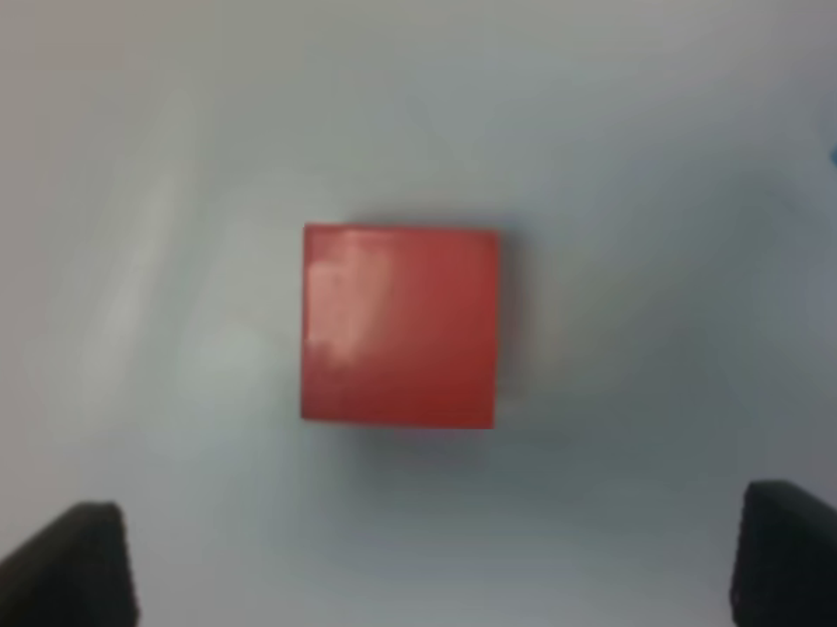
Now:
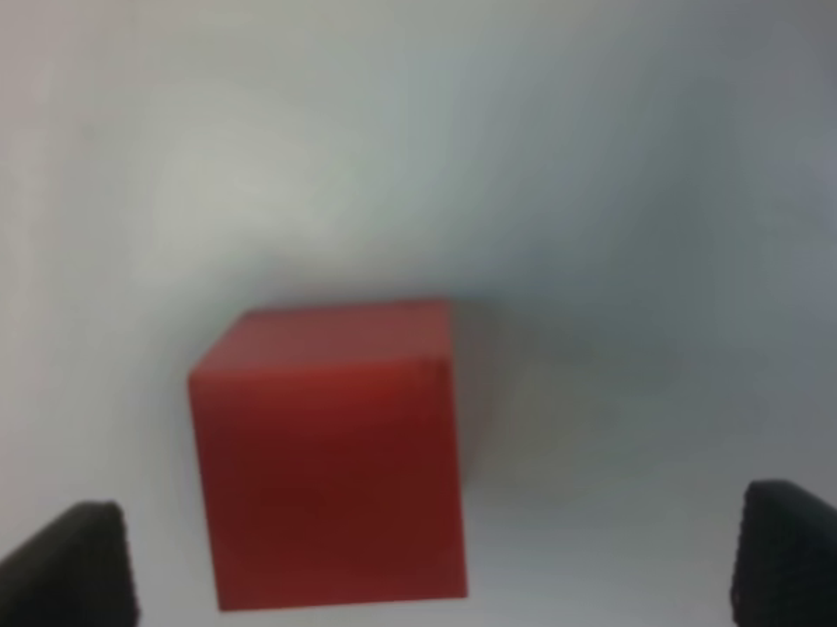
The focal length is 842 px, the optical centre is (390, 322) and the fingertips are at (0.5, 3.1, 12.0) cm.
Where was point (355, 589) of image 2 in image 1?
[406, 409]
